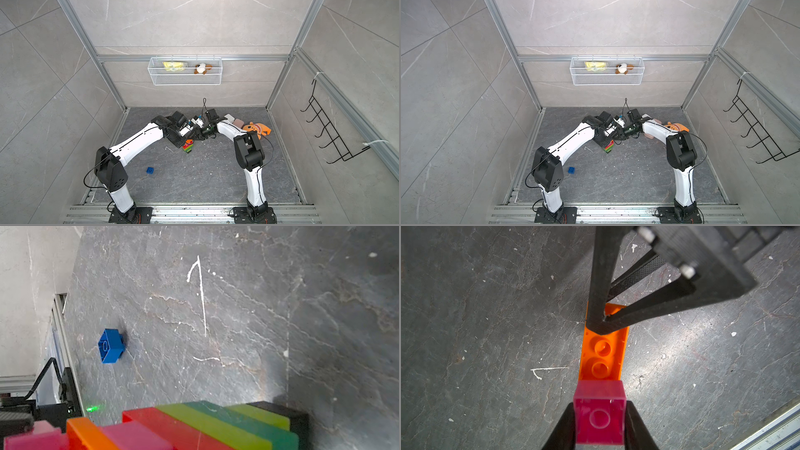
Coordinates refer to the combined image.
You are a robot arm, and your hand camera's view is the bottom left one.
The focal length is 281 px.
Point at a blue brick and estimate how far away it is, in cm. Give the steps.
Location: (110, 346)
Edges: (112, 329), (112, 363)
Span in pixels = 363 − 329 = 34 px
Real span ≈ 4.3 cm
Depth = focal length × real span ÷ span in pixels = 281 × 4.3 ÷ 34 = 35.5 cm
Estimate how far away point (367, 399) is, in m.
0.14
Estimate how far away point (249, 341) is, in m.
0.20
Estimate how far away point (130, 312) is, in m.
0.37
